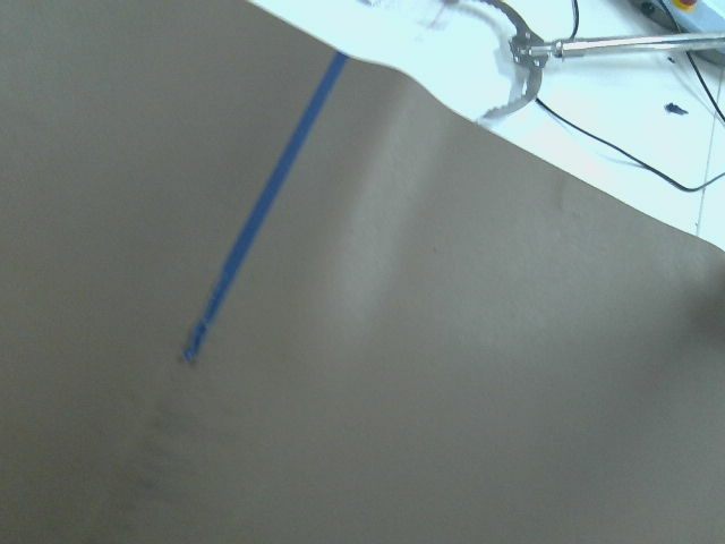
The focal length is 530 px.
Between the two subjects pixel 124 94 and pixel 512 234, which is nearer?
pixel 124 94

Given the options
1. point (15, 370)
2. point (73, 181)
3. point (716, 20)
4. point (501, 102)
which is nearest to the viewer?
point (15, 370)

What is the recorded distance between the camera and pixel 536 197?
412 millimetres

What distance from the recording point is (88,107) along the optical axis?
351 millimetres

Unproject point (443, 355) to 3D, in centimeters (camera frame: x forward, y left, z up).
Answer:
(35.5, -5.4, -5.4)

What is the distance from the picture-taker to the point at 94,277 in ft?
1.046

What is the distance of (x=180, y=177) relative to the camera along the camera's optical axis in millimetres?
351

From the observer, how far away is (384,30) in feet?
1.843

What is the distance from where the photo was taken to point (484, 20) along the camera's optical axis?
0.598 metres

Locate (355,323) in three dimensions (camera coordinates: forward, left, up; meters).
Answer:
(0.347, 0.005, -0.032)

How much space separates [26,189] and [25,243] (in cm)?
3.5

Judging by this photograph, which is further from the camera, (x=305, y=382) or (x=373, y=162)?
(x=373, y=162)

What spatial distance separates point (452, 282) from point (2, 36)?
348 millimetres

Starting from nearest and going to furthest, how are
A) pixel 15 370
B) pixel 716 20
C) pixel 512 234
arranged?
pixel 15 370
pixel 512 234
pixel 716 20

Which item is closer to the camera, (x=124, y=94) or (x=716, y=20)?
(x=124, y=94)

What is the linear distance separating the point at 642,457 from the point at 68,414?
36.9 cm

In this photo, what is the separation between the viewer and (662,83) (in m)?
0.640

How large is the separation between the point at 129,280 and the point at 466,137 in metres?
0.266

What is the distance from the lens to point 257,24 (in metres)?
0.401

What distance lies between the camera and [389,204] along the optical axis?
14.99 inches

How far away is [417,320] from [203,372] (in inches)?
5.59

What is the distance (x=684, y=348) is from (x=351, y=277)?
263 mm

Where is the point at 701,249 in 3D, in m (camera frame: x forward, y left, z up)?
(0.434, -0.280, 0.021)
